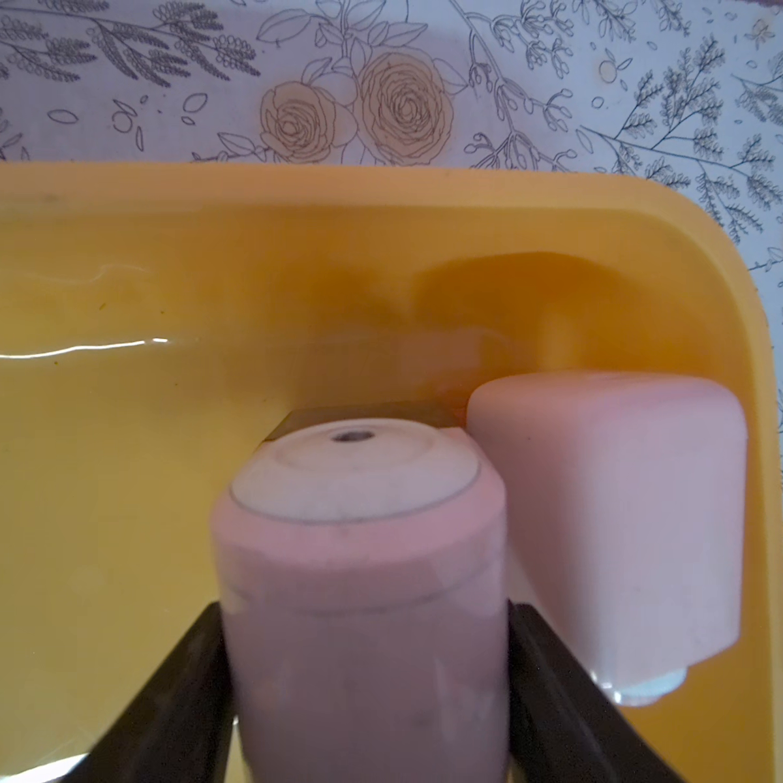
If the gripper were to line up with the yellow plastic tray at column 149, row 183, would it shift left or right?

left

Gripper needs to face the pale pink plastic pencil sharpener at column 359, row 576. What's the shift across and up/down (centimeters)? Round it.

left: 0 centimeters / up: 4 centimeters

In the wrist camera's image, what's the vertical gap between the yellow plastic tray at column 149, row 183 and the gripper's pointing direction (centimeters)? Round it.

up: 8 centimeters

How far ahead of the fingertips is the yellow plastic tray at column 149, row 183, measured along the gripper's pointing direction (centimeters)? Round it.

2 centimeters

